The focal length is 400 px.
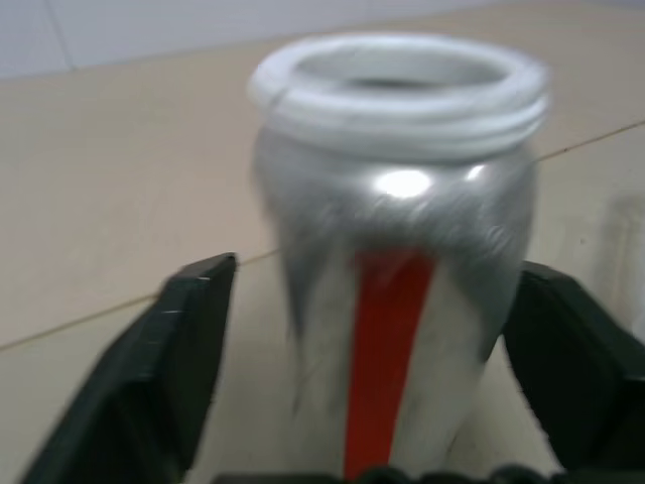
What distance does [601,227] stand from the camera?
18.7cm

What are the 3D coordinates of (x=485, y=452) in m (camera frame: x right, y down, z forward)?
(0.038, 0.048, 0.091)

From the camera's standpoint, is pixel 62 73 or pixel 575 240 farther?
pixel 62 73

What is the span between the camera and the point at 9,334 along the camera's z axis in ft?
0.491

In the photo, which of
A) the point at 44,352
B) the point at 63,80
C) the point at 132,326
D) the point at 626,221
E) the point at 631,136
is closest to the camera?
the point at 132,326

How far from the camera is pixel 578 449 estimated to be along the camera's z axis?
0.067 m

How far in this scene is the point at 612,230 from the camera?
185 millimetres

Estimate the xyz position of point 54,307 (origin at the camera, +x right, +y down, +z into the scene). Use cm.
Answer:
(-10.9, 2.6, 15.9)

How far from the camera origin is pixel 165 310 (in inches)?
2.69

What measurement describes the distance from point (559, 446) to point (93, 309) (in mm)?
161

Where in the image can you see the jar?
(393, 292)

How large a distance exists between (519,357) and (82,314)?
0.509ft

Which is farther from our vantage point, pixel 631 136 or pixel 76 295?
pixel 631 136

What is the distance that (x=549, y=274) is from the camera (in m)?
0.079

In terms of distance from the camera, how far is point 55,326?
15.2cm

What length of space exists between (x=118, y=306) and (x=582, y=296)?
157mm

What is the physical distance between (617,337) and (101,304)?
0.168m

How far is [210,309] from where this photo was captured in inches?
3.07
